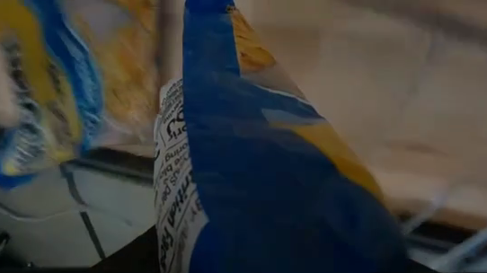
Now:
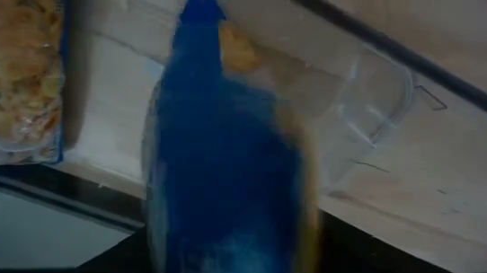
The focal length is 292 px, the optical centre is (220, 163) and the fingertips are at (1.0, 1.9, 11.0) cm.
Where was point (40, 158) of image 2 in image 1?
[142, 137]
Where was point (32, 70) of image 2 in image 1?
[138, 74]
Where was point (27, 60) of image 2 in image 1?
[135, 66]
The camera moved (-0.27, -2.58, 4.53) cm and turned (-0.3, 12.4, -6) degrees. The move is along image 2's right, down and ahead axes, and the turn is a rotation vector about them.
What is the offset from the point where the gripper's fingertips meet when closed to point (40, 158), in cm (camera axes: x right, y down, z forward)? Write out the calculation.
In image 1: (142, 137)
Lens distortion: small
Without the rotation = (142, 137) rotated by (0.3, -12.4, 6) degrees = (73, 121)
Parallax in y = 121 - 158 = -37 px
Pixels from centre = 121 - 163 = -42 px
Depth = (focal length * move down - pixels from centre * move ahead) / parallax = (292 * (-2.58) - (-42) * 4.53) / (-37) = (-753.36 - (-190.26)) / (-37) = -563.1 / (-37) = 15.2 cm
Right of the camera = (x - centre x) * depth / focal length = (40 - 220) * 15.2 / 292 = -9.4 cm
Down from the camera = (y - centre y) * depth / focal length = (158 - 163) * 15.2 / 292 = -0.3 cm
From the fingertips = (right, down, depth) - fingertips = (-9.4, -0.3, 15.2) - (1.0, 1.9, 11.0) = (-10.4, -2.2, 4.2) cm
If I closed now, would that point be between the fingertips? no
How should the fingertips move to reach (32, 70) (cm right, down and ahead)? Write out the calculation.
In image 1: (138, 74)
Lens distortion: small
Without the rotation = (138, 74) rotated by (0.3, -12.4, 6) degrees = (75, 52)
Parallax in x = 75 - 32 = 43 px
Pixels from centre = 75 - 220 = -145 px
Depth = (focal length * move right - pixels from centre * move ahead) / parallax = (292 * (-0.27) - (-145) * 4.53) / 43 = (-78.84 - (-656.85)) / 43 = 578.01 / 43 = 13.4 cm
Right of the camera = (x - centre x) * depth / focal length = (32 - 220) * 13.4 / 292 = -8.6 cm
Down from the camera = (y - centre y) * depth / focal length = (70 - 163) * 13.4 / 292 = -4.3 cm
From the fingertips = (right, down, depth) - fingertips = (-8.6, -4.3, 13.4) - (1.0, 1.9, 11.0) = (-9.6, -6.2, 2.4) cm
If I closed now, would that point be between the fingertips? no
